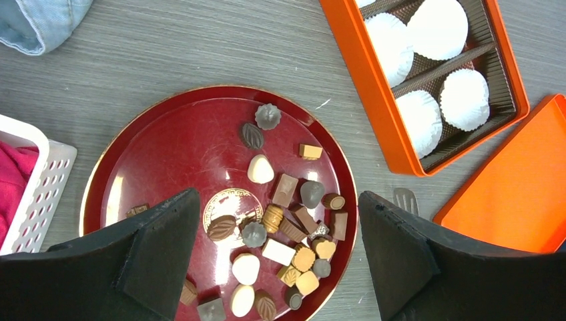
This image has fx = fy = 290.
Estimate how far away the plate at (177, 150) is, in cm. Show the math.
Physical size ≈ 30.1 cm
Opposite edges: (134, 120), (330, 294)
Apparent size = √((330 - 134)² + (294 - 120)²) = 262 px
Distance = focal length · physical size / apparent size = 290 · 30.1 / 262 = 33.3 cm
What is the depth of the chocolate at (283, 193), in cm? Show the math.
Physical size ≈ 3.6 cm
Opposite edges: (279, 204), (290, 176)
Apparent size = √((290 - 279)² + (204 - 176)²) = 30 px
Distance = focal length · physical size / apparent size = 290 · 3.6 / 30 = 34.8 cm
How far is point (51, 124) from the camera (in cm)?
29.0
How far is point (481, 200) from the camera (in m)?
0.445
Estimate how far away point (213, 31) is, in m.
0.330
